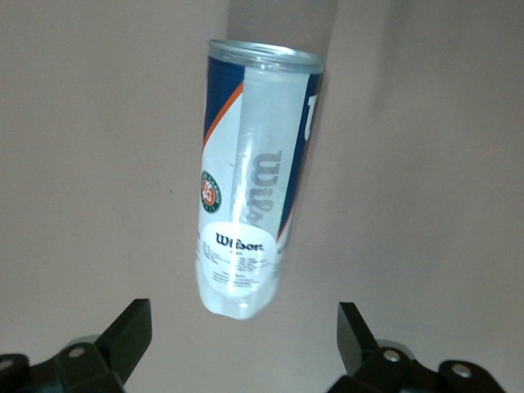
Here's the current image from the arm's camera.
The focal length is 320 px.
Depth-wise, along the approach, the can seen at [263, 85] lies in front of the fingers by 2 cm.
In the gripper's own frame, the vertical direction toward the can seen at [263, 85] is up.
